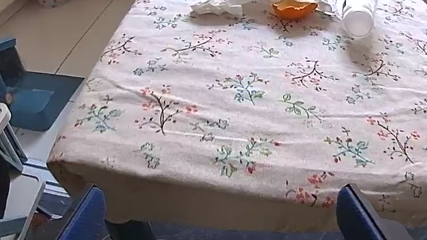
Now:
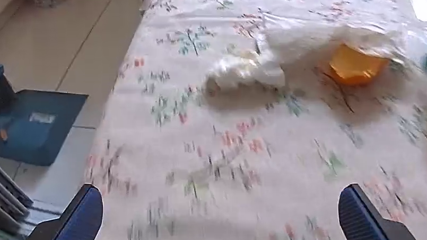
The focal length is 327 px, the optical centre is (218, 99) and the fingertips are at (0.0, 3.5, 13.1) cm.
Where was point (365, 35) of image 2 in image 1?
out of view
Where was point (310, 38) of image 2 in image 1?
out of view
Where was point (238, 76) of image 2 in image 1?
[211, 6]
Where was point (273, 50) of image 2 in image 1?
out of view
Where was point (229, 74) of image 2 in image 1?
[205, 5]
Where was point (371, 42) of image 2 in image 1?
out of view
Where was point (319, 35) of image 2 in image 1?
out of view
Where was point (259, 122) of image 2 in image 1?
[223, 31]
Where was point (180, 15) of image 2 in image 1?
out of view
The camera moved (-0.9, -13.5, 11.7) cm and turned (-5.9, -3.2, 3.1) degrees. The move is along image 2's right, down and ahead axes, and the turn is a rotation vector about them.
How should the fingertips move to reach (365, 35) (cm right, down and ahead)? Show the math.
In image 1: out of view, so can't triangulate
Estimated depth ≈ 27.8 cm
Right of the camera ≈ 13.7 cm
Down from the camera ≈ -5.9 cm
From the fingertips = (right, down, depth) - fingertips = (13.7, -5.9, 27.8) - (0.0, 3.5, 13.1) = (13.7, -9.4, 14.7) cm
Between the fingers? no
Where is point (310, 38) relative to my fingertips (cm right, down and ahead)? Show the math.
In image 1: out of view, so can't triangulate
Estimated depth ≈ 27.6 cm
Right of the camera ≈ 8.1 cm
Down from the camera ≈ -5.3 cm
From the fingertips = (right, down, depth) - fingertips = (8.1, -5.3, 27.6) - (0.0, 3.5, 13.1) = (8.1, -8.8, 14.5) cm
Between the fingers? no
